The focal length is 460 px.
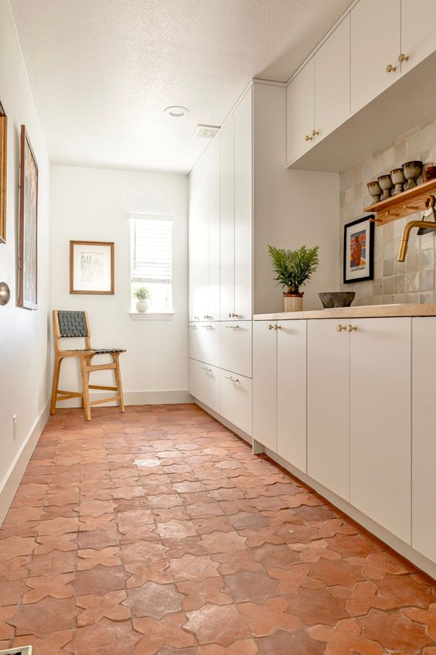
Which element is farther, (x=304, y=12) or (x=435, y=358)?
(x=304, y=12)

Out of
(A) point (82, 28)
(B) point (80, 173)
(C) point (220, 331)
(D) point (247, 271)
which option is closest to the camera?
(A) point (82, 28)

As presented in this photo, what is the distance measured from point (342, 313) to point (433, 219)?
2.41ft

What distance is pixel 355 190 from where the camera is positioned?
297 centimetres

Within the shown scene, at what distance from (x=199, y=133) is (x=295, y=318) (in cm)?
221

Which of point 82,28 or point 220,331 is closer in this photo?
point 82,28

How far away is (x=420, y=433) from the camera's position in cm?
145

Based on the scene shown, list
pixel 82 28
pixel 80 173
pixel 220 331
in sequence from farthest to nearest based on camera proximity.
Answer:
pixel 80 173 > pixel 220 331 > pixel 82 28

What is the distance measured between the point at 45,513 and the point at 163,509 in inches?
20.2

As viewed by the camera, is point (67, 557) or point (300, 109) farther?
point (300, 109)

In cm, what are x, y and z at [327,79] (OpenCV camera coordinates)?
(59, -135, 251)

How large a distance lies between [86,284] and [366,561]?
3.89m

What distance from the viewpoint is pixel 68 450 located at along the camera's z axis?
3068 millimetres

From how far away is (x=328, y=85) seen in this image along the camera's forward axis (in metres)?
2.50

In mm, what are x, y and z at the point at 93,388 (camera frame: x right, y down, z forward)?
(-1231, 602, 4574)

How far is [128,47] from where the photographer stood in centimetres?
267

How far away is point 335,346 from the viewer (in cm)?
197

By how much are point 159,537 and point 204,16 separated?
8.19ft

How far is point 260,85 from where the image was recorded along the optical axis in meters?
3.00

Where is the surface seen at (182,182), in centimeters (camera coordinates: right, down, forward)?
(-38, -157, 504)

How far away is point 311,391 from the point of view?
2.20m

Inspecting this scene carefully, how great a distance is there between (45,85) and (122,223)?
72.6 inches

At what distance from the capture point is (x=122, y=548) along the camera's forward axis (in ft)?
5.59
